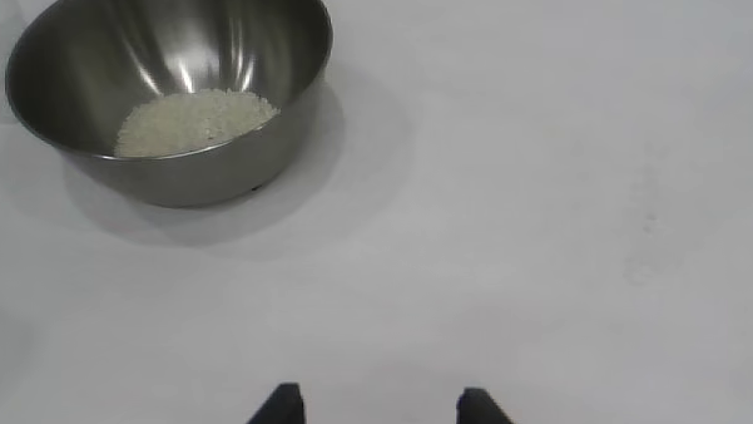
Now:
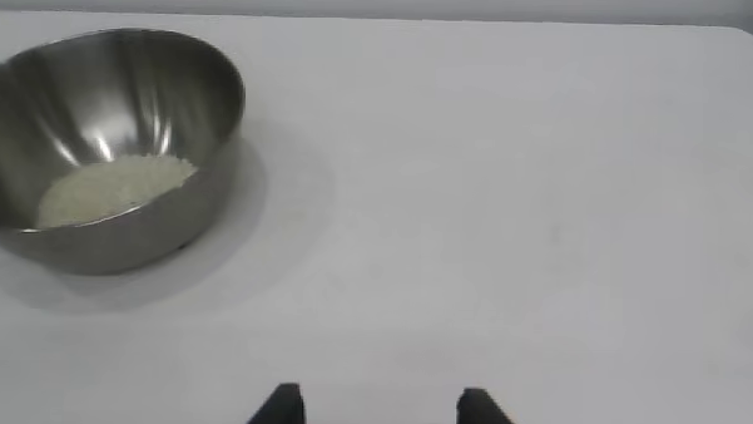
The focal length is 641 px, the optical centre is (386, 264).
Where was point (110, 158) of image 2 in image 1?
[192, 90]
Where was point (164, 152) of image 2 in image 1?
[245, 89]
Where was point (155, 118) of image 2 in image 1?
[240, 53]
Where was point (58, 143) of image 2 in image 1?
[141, 69]
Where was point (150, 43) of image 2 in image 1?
out of view
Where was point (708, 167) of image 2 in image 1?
out of view
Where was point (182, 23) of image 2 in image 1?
out of view
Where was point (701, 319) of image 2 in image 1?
out of view
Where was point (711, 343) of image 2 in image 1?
out of view
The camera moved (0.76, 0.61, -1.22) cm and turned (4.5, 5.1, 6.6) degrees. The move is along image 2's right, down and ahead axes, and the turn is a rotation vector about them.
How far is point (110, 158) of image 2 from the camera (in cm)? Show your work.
Same point in image 1: (192, 90)
Lens distortion: small
With the camera's turn undone = (192, 90) rotated by (-4.5, -5.1, -6.6) degrees = (115, 165)
Parallax in y = 165 − 158 = 7 px, too small to triangulate
Depth by eye ≈ 41.0 cm
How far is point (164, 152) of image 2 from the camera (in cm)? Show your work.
Same point in image 1: (245, 89)
Lens distortion: small
With the camera's turn undone = (245, 89) rotated by (-4.5, -5.1, -6.6) degrees = (170, 159)
Parallax in y = 159 − 152 = 7 px, too small to triangulate
Depth by eye ≈ 41.3 cm
